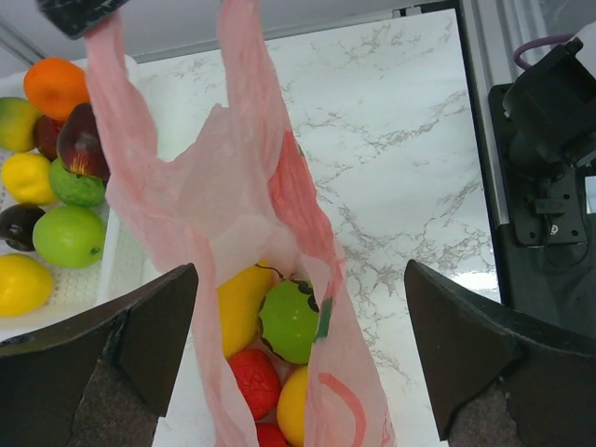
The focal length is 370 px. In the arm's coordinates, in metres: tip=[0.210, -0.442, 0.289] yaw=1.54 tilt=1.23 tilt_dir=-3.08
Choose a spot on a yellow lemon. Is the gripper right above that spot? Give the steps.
Yellow lemon: pixel (240, 295)
Spot straight below the gripper: (367, 321)
Error right in the picture ≈ -0.126 m
Error up in the picture ≈ 0.026 m
Picture right, in the arm's axes = (cos(yaw), sin(yaw)) = (cos(1.54), sin(1.54)) = (0.031, 1.000)
Picture up, in the arm's axes = (-sin(yaw), cos(yaw)) = (-1.000, 0.031)
Move = error right × picture right + error up × picture up = -0.126 × (0.031, 1.000) + 0.026 × (-1.000, 0.031) = (-0.030, -0.125) m
Goal = tip + move = (0.210, -0.442) + (-0.030, -0.125) = (0.180, -0.567) m
Distance to move = √((-0.030)² + (-0.125)²) = 0.129 m
Lined up (within 0.02 m)? 0.129 ≥ 0.02, so no
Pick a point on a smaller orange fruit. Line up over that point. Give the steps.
Smaller orange fruit: pixel (54, 86)
Spot straight below the gripper: (367, 321)
Error right in the picture ≈ -0.337 m
Error up in the picture ≈ 0.268 m
Picture right, in the arm's axes = (cos(yaw), sin(yaw)) = (cos(1.54), sin(1.54)) = (0.031, 1.000)
Picture up, in the arm's axes = (-sin(yaw), cos(yaw)) = (-1.000, 0.031)
Move = error right × picture right + error up × picture up = -0.337 × (0.031, 1.000) + 0.268 × (-1.000, 0.031) = (-0.278, -0.329) m
Goal = tip + move = (0.210, -0.442) + (-0.278, -0.329) = (-0.068, -0.771) m
Distance to move = √((-0.278)² + (-0.329)²) = 0.431 m
Already lined up (within 0.02 m)? 0.431 ≥ 0.02, so no
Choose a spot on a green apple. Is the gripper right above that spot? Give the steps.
Green apple: pixel (69, 235)
Spot straight below the gripper: (367, 321)
Error right in the picture ≈ -0.336 m
Error up in the picture ≈ 0.100 m
Picture right, in the arm's axes = (cos(yaw), sin(yaw)) = (cos(1.54), sin(1.54)) = (0.031, 1.000)
Picture up, in the arm's axes = (-sin(yaw), cos(yaw)) = (-1.000, 0.031)
Move = error right × picture right + error up × picture up = -0.336 × (0.031, 1.000) + 0.100 × (-1.000, 0.031) = (-0.110, -0.333) m
Goal = tip + move = (0.210, -0.442) + (-0.110, -0.333) = (0.100, -0.775) m
Distance to move = √((-0.110)² + (-0.333)²) = 0.351 m
Lined up (within 0.02 m)? 0.351 ≥ 0.02, so no
